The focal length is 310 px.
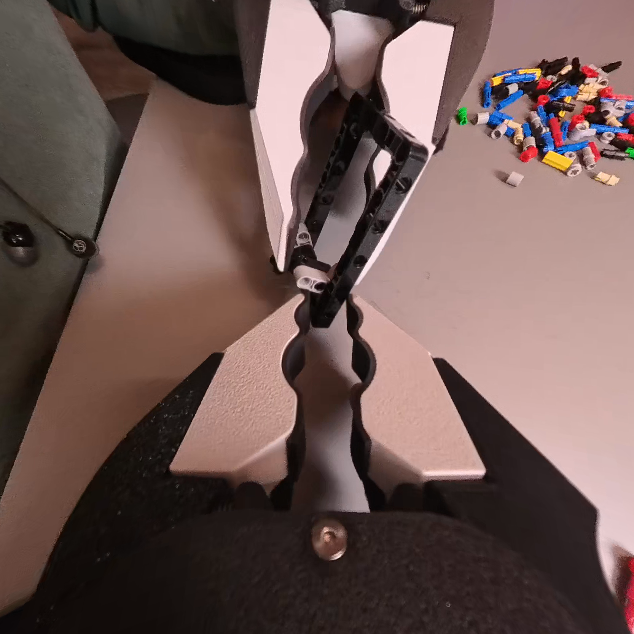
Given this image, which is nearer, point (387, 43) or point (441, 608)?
point (441, 608)

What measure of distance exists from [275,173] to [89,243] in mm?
130

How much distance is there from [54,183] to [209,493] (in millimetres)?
210

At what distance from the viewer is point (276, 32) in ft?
0.39

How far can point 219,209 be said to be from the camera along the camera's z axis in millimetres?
217

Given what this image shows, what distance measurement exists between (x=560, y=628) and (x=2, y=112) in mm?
267

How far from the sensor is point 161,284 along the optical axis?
197mm

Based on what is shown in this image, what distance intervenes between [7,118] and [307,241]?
0.16m

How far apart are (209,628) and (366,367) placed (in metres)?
0.07

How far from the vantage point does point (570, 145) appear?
0.20 metres

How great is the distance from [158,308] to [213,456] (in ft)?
0.48

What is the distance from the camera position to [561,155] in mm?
198

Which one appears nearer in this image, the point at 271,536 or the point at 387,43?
the point at 271,536

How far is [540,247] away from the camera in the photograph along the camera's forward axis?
0.18m

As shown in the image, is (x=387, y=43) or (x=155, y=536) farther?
(x=387, y=43)

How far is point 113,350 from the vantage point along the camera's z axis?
0.18 m

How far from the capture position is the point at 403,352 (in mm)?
94

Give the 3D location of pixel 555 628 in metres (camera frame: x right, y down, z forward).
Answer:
(0.032, 0.042, 0.038)

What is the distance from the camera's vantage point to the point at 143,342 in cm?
18.2

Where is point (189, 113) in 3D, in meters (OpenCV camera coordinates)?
(-0.103, -0.165, 0.260)

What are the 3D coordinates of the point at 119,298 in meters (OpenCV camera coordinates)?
(-0.121, -0.011, 0.196)
